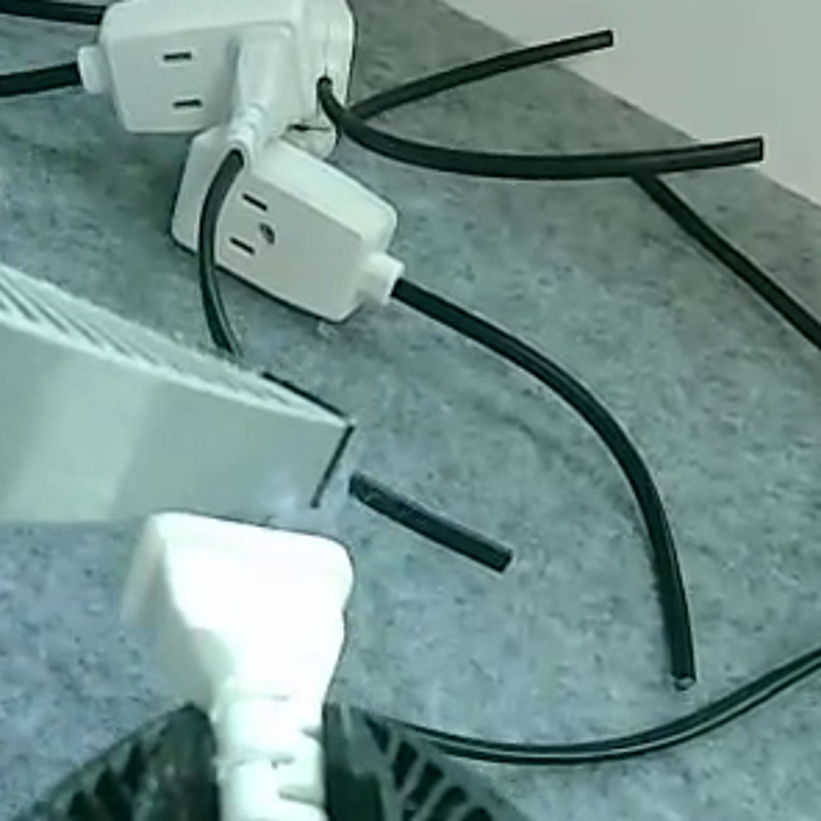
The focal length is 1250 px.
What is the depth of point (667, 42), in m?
0.412
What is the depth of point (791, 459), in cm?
32.1
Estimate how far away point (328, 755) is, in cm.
11.6
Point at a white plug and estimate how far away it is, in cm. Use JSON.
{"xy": [187, 62], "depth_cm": 29.4}
